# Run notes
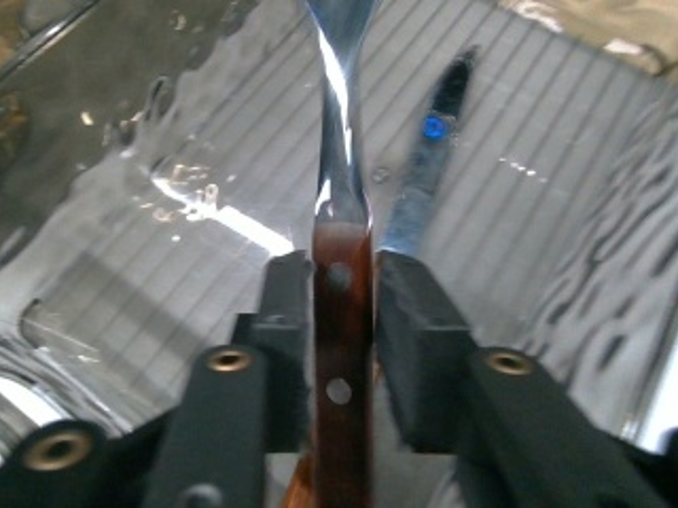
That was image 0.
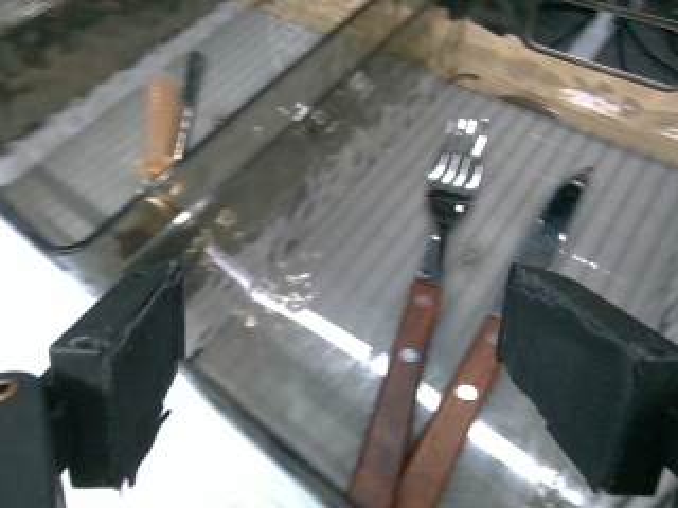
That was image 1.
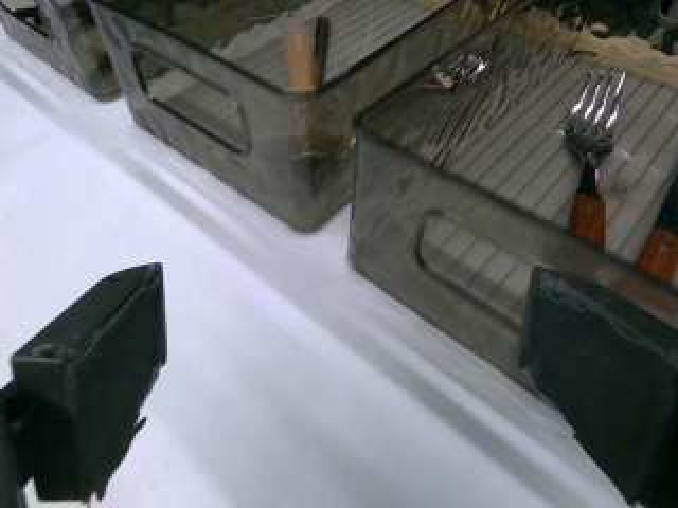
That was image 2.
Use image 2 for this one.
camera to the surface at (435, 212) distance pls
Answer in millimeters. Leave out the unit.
151
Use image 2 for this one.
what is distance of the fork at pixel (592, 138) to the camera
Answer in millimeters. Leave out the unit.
269
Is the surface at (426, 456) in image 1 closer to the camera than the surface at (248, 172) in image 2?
Yes.
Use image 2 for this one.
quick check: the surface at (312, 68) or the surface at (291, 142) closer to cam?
surface at (291, 142)
